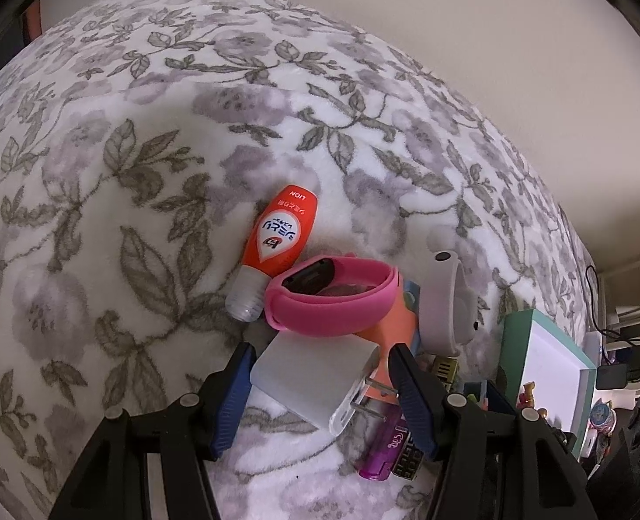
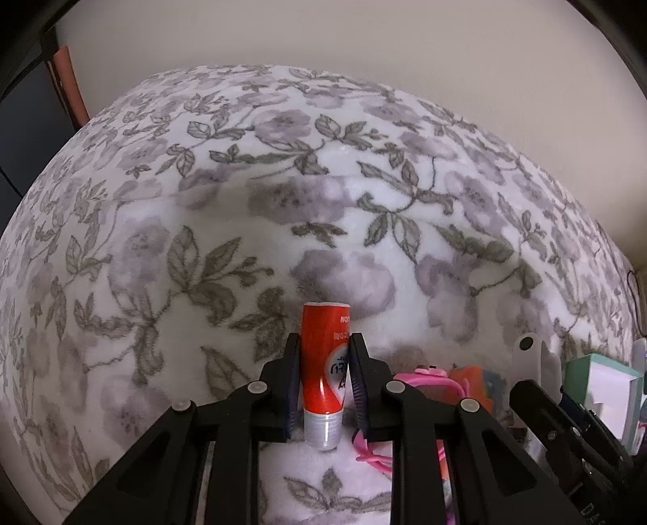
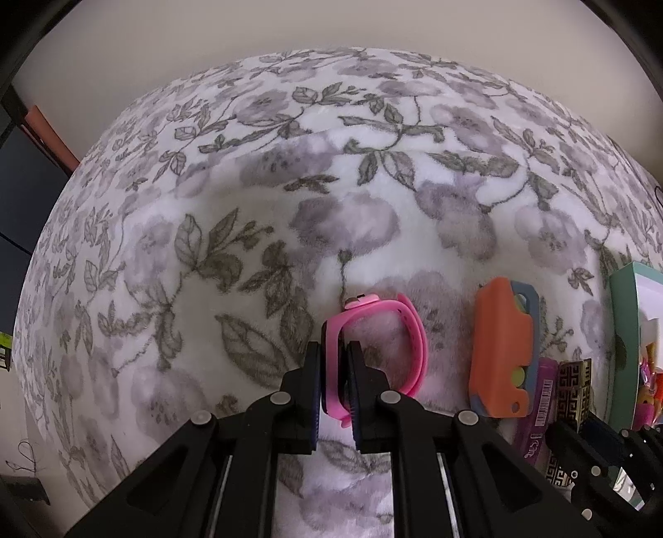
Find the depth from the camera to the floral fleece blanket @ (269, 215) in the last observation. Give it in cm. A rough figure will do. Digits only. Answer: 16
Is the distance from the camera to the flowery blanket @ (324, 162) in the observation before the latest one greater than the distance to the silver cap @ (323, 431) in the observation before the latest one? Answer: yes
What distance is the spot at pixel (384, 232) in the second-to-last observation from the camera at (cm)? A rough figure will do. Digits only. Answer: 17
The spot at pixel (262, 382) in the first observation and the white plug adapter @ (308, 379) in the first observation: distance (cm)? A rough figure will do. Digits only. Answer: 2
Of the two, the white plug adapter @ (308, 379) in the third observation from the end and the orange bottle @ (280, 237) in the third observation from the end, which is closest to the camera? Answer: white plug adapter
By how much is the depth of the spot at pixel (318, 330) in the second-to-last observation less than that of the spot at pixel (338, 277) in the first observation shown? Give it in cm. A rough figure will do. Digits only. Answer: 3
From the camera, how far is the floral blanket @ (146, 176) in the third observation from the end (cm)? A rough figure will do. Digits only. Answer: 13
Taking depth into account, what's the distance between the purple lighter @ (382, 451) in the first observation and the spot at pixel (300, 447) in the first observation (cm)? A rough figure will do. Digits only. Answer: 5
